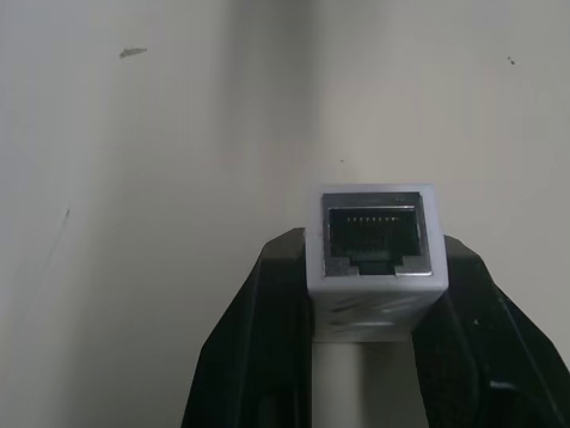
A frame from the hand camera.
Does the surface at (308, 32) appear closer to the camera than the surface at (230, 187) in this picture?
nope
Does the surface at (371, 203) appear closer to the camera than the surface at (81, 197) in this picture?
yep
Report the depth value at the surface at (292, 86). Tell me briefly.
12.7 cm.
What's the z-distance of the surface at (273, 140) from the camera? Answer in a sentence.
Its depth is about 12.0 cm.
